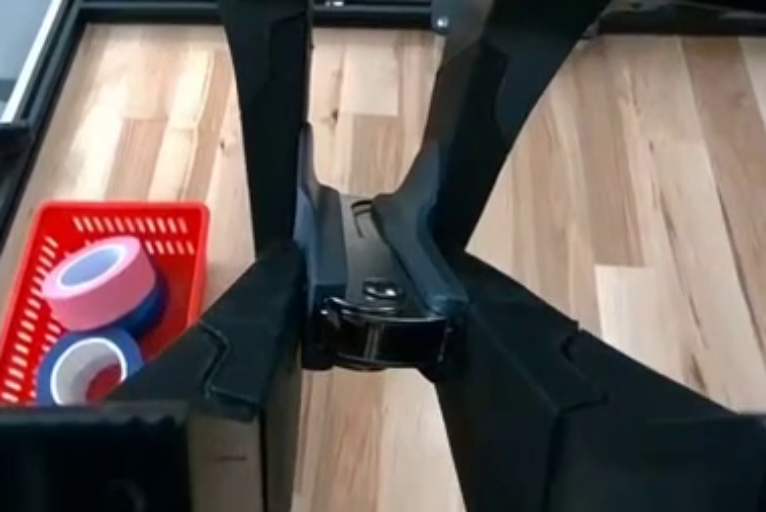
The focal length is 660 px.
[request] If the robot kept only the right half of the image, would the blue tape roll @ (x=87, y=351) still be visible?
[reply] no
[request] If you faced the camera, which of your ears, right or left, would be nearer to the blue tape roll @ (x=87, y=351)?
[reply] right
